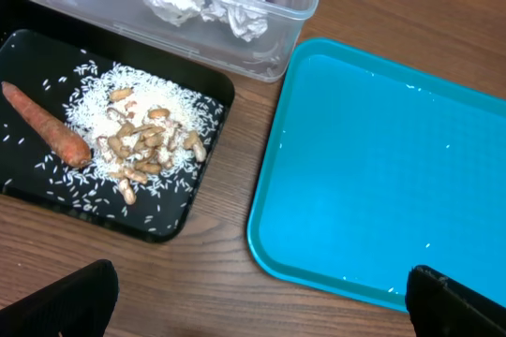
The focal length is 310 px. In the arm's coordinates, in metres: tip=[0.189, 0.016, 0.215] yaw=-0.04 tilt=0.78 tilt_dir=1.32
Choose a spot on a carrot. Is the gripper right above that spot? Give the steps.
Carrot: pixel (47, 138)
Where the gripper would land: (217, 267)
Error right in the image: about -0.167 m
Error up in the image: about 0.116 m
Image right, in the arm's axes = (cos(yaw), sin(yaw)) = (cos(-0.04), sin(-0.04)) = (0.999, -0.040)
Image up, in the arm's axes = (-sin(yaw), cos(yaw)) = (0.040, 0.999)
Move = error right * image right + error up * image up = -0.167 * (0.999, -0.040) + 0.116 * (0.040, 0.999) = (-0.162, 0.123) m
Goal = tip + move = (0.189, 0.016) + (-0.162, 0.123) = (0.027, 0.139) m
Distance to move = sqrt((-0.162)^2 + 0.123^2) = 0.203 m
Lined up (within 0.02 m)? 0.203 >= 0.02, so no
